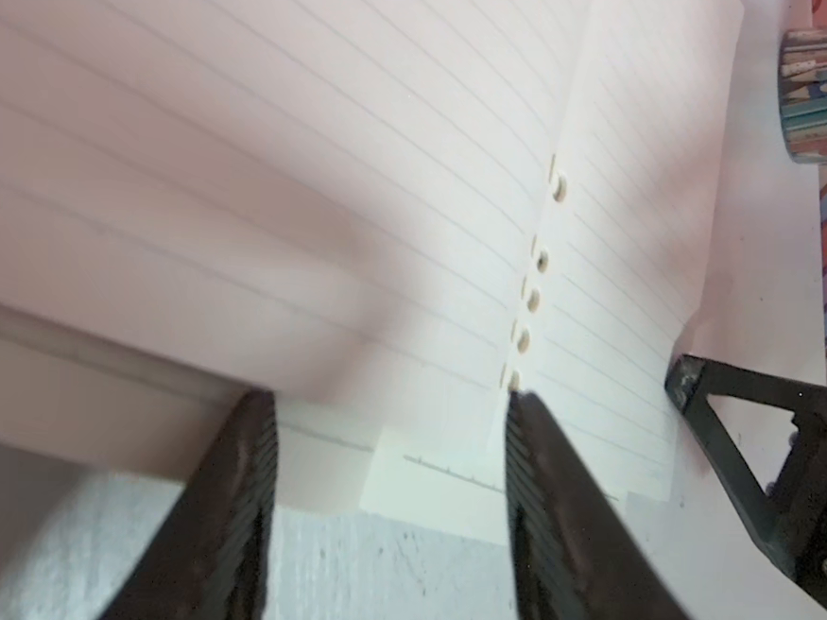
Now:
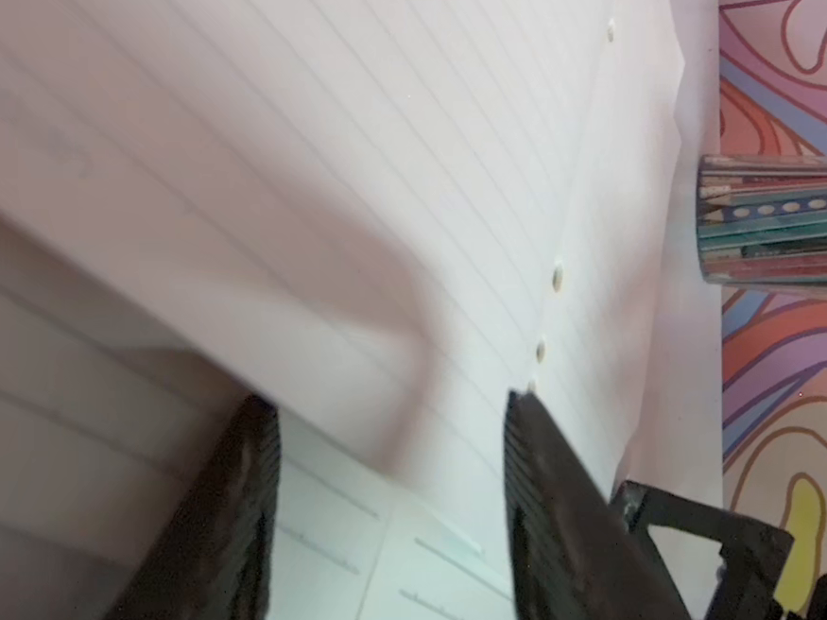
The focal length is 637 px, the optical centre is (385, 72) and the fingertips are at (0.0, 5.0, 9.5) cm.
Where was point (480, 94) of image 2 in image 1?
[439, 6]
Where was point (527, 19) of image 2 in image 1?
out of view
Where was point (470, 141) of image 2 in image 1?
[429, 53]
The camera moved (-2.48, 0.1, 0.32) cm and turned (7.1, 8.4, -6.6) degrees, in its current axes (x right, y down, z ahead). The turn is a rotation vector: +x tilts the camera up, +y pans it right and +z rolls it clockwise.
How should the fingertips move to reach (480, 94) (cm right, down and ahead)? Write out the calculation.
Match in image 1: (439, 6)
Lens distortion: small
Without the rotation = (439, 6) rotated by (-7.1, -8.4, 6.6) degrees = (348, 86)
Shift in x = 348 - 480 = -132 px
Pixels from centre = 348 - 385 = -37 px
Depth = (focal length × move right - pixels from centre × move ahead) / shift = (637 × (-2.48) - (-37) × 0.32) / (-132) = (-1579.76 - (-11.84)) / (-132) = -1567.92 / (-132) = 11.9 cm
Right of the camera = (x - centre x) × depth / focal length = (480 - 385) × 11.9 / 637 = 1.8 cm
Down from the camera = (y - centre y) × depth / focal length = (94 - 72) × 11.9 / 637 = 0.4 cm
From the fingertips = (right, down, depth) - fingertips = (1.8, 0.4, 11.9) - (0.0, 5.0, 9.5) = (1.8, -4.6, 2.4) cm
Between the fingers? no
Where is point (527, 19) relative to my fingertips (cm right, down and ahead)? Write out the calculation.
Match in image 1: out of view, so can't triangulate
Estimated depth ≈ 14.8 cm
Right of the camera = (x - centre x) × depth / focal length = (527 - 385) × 14.8 / 637 = 3.3 cm
Down from the camera = (y - centre y) × depth / focal length = (19 - 72) × 14.8 / 637 = -1.2 cm
From the fingertips = (right, down, depth) - fingertips = (3.3, -1.2, 14.8) - (0.0, 5.0, 9.5) = (3.3, -6.2, 5.3) cm
Between the fingers? no
